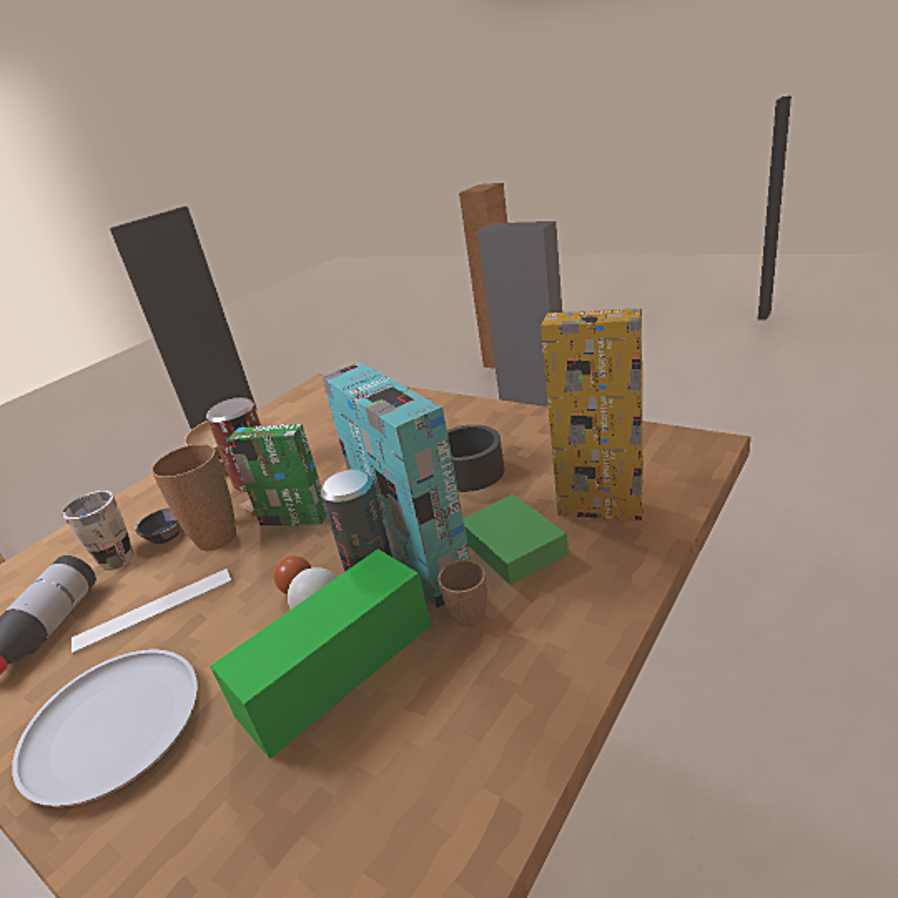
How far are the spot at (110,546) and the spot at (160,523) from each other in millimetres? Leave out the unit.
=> 88
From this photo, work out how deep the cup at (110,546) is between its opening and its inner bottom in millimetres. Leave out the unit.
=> 81
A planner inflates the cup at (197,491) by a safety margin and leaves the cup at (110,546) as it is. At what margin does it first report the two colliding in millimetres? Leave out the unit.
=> 63
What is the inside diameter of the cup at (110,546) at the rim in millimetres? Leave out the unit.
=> 53
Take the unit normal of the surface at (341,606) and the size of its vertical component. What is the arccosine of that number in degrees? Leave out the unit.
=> 0
